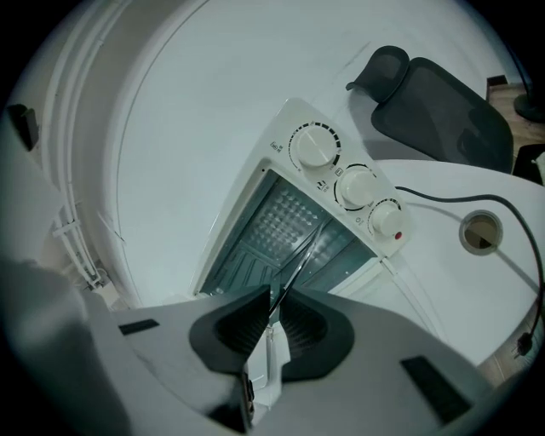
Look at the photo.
Operator: Distance of the spot at [175, 117] from the lens? [millimeters]
Robot: Roughly 452 millimetres
Operator: The spot at [180, 278] and the spot at [181, 189]: which is further from the camera?
Robot: The spot at [180, 278]
Operator: whether the spot at [349, 224] is farther from the viewer than the spot at [244, 123]
Robot: No
Operator: How far is the spot at [306, 304] from me, looking through this camera? [millimeters]
Robot: Roughly 71 millimetres
Operator: Need depth of the spot at [162, 286] from the camera. [millimeters]
Robot: Roughly 1018 millimetres
Operator: How far are the spot at [180, 278] and the spot at [181, 189] from each other? [millimeters]
Robot: Roughly 793 millimetres
Operator: Any idea how far the spot at [175, 117] is from the spot at [244, 123]? [millimeters]
Robot: Roughly 401 millimetres
